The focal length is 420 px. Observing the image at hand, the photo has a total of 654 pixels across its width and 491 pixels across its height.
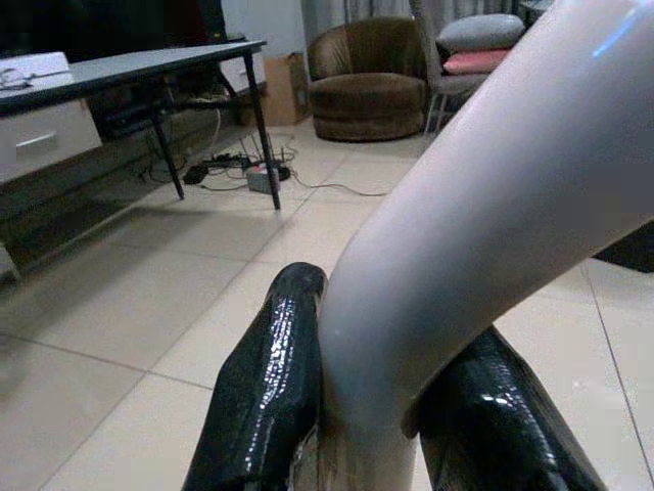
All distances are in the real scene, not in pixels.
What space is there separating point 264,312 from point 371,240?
22 mm

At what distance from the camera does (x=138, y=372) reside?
97.8cm

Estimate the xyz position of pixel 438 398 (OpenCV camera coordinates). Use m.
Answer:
(0.017, 0.024, 0.063)

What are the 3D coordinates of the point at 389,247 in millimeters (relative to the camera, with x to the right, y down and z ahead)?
(9, 1, 60)

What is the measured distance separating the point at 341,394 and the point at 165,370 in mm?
1027

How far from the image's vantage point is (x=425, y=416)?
0.222 ft

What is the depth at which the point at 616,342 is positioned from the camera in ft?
2.968

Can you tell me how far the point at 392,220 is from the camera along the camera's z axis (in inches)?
2.41

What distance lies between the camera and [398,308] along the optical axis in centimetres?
5.9

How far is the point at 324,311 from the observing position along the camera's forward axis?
0.068 meters

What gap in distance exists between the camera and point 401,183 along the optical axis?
6.3 cm

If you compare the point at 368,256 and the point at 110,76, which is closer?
the point at 368,256

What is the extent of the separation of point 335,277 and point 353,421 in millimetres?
24

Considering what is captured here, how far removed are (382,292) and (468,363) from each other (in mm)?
17

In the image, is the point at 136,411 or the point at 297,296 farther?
the point at 136,411

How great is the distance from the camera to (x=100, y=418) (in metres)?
0.886
